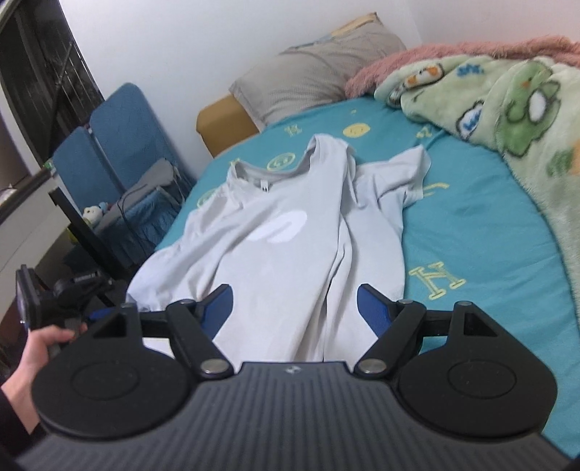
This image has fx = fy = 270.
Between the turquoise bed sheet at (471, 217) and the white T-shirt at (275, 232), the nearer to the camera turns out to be the turquoise bed sheet.
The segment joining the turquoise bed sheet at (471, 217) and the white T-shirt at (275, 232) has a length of 26.4 centimeters.
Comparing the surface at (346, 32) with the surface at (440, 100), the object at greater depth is the surface at (346, 32).
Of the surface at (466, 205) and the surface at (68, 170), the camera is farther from the surface at (68, 170).
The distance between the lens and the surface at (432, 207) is 33.0 centimeters.
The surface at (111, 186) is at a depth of 121.7 centimeters.
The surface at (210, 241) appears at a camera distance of 38.3 centimeters.
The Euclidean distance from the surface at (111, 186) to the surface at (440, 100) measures 151.0 centimeters.
